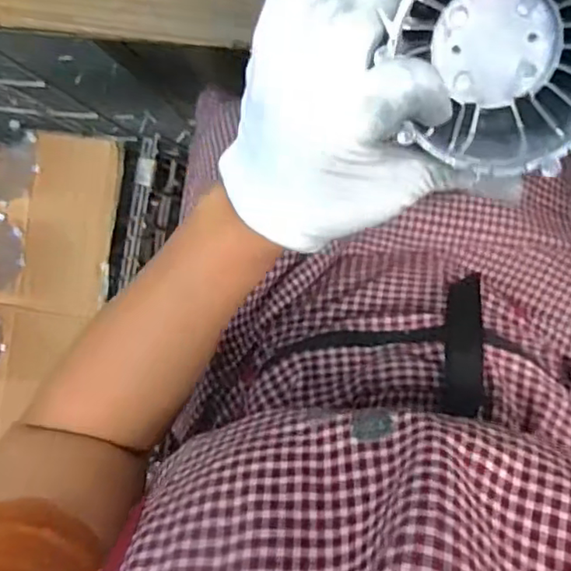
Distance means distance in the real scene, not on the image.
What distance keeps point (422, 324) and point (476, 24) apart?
0.208 m

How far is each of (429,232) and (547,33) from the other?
0.268 meters

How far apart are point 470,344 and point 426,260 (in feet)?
0.422

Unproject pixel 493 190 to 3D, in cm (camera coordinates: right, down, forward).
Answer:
(9.7, -4.4, 27.3)

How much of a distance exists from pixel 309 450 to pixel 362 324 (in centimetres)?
16.8

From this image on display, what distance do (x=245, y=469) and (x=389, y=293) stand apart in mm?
234

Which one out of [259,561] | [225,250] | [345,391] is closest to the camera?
[259,561]

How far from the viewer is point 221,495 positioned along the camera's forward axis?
0.260m

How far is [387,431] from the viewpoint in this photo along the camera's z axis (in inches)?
10.68

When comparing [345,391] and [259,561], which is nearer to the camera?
[259,561]

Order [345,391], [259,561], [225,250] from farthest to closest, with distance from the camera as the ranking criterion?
[345,391]
[225,250]
[259,561]

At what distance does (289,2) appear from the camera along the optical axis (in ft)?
0.874

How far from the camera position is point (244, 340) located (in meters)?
0.488

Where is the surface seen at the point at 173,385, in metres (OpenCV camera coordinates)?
(-0.064, 0.059, 0.352)

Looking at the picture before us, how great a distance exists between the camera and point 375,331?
0.428 meters

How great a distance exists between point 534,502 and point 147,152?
0.637 m

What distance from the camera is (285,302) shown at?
1.595 ft

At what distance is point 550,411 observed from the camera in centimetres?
36.8

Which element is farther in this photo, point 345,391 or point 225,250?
point 345,391

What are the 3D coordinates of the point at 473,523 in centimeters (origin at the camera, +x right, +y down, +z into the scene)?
(7.1, 8.8, 22.0)

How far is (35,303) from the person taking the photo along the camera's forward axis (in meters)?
0.753

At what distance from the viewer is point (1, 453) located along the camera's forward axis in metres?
0.344
